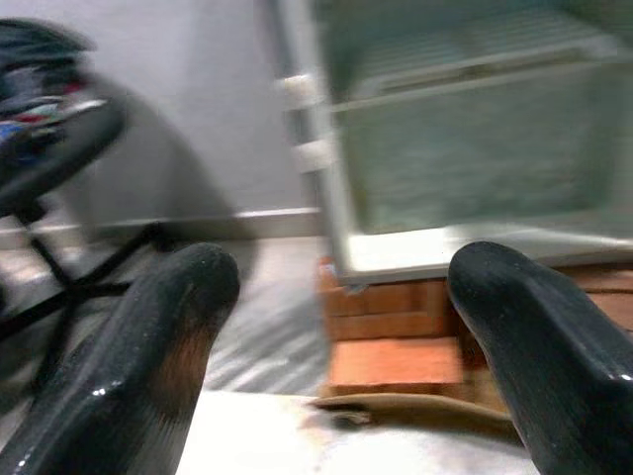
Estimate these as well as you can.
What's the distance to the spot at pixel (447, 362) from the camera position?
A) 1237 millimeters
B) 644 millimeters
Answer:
B
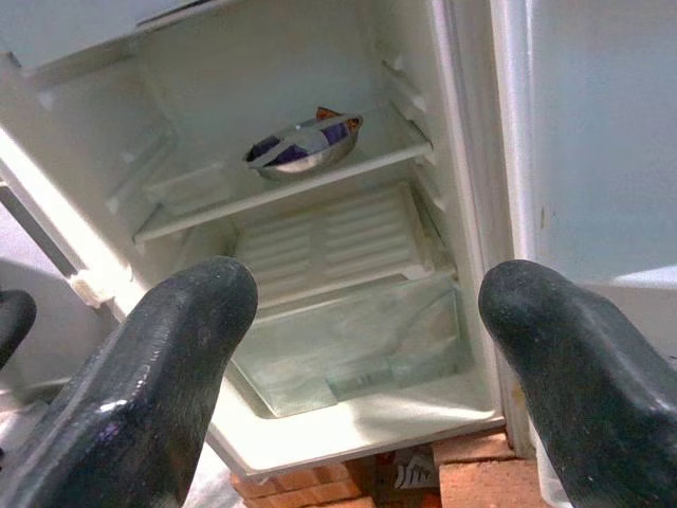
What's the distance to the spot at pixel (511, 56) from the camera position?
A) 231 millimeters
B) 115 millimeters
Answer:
A
